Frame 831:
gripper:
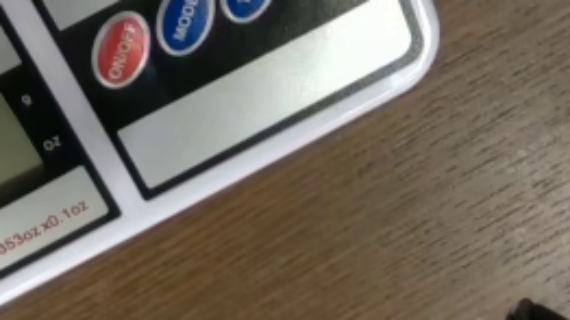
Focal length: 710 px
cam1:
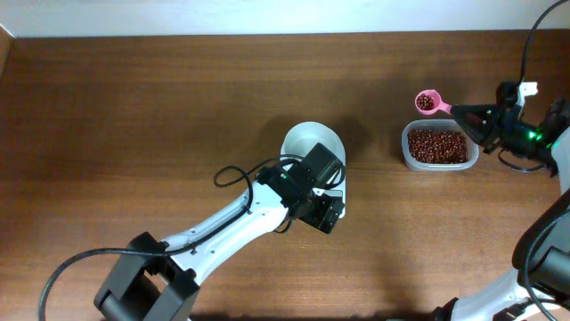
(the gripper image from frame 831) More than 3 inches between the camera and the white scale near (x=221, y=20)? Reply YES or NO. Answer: YES
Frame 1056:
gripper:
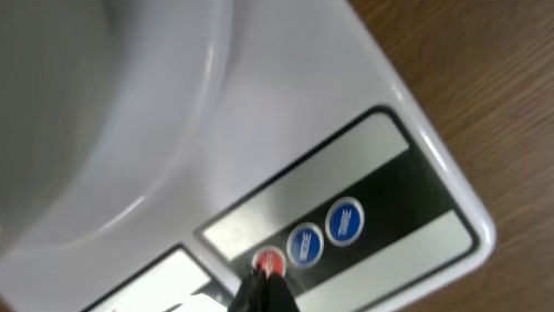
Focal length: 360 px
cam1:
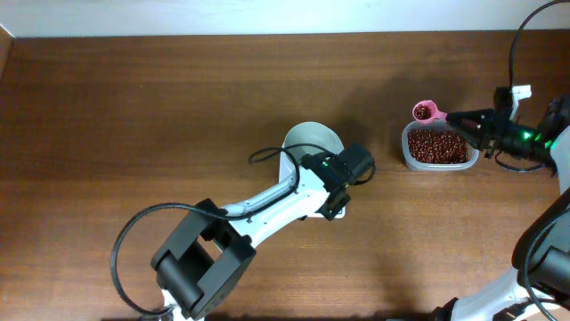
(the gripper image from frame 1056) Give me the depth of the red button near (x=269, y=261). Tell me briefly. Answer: About 4.4 inches from the camera.
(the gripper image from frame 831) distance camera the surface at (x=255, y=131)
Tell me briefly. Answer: About 6.0 inches.
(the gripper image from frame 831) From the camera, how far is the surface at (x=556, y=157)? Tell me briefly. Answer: Somewhere near 7.5 inches.
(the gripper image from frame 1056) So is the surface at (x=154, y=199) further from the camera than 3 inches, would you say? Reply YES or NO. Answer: YES
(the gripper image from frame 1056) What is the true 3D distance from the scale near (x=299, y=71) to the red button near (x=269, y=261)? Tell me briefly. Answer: roughly 2.3 inches
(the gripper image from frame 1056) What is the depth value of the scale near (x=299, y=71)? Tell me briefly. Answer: About 3.7 inches.
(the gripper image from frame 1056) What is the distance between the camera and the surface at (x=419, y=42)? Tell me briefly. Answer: Somewhere near 4.3 inches.
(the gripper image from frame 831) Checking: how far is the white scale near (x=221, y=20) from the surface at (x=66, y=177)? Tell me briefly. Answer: Roughly 1.8 inches in a straight line.
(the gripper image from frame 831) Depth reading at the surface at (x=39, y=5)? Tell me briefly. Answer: The depth is 5.0 inches.
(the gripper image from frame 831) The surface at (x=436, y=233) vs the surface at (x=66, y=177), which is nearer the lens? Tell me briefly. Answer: I'd say the surface at (x=66, y=177).
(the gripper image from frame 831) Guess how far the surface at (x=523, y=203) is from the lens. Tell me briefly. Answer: It's 7.5 inches away.
